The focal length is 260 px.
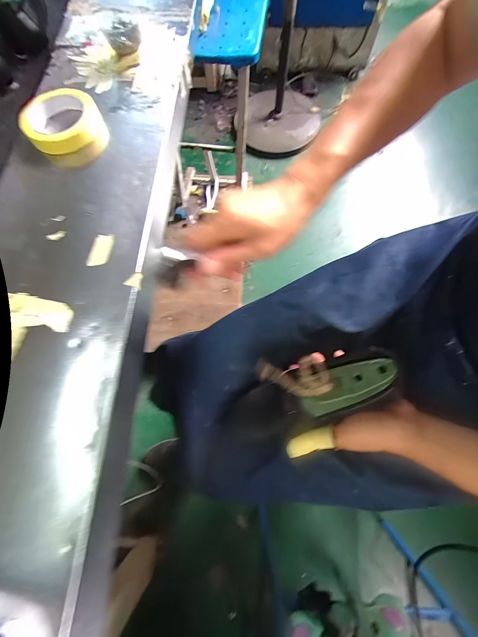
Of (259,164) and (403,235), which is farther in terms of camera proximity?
(259,164)

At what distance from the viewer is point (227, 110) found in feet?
4.773

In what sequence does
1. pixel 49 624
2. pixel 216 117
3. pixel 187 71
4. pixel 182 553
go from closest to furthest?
pixel 49 624, pixel 187 71, pixel 182 553, pixel 216 117

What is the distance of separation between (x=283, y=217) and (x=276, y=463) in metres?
0.317

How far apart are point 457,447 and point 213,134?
5.361 feet

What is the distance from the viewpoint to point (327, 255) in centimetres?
115.3

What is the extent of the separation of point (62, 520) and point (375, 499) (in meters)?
0.362

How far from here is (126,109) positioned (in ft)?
1.345

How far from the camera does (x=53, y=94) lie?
15.46 inches

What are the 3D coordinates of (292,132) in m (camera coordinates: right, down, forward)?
(0.257, -0.899, 1.281)

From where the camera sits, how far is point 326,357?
0.374m

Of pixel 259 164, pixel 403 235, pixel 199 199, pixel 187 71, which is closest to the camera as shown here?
pixel 403 235

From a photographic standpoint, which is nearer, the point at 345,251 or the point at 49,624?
the point at 49,624

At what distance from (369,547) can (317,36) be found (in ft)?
7.037

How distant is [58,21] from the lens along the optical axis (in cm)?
52.9

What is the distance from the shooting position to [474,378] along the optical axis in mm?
297

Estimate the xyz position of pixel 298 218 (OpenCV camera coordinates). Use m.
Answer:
(0.062, -0.104, 0.275)

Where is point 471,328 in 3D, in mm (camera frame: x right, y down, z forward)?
(255, 11, 290)

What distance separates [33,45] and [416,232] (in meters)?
0.793

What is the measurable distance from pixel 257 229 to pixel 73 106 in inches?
14.97

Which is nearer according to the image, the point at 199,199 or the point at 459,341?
the point at 459,341

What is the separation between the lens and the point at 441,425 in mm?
297

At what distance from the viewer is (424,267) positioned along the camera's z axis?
36.0 cm
